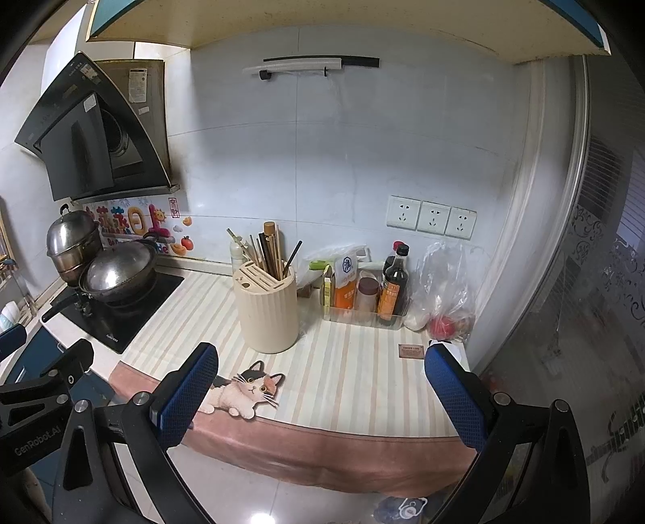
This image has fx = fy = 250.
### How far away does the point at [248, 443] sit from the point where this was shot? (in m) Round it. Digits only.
0.42

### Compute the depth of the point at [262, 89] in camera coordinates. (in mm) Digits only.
522

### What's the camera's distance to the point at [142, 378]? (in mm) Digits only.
508

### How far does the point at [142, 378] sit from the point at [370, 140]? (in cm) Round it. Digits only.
90

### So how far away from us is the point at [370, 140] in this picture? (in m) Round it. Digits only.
0.57

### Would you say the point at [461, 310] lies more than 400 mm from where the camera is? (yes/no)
Yes

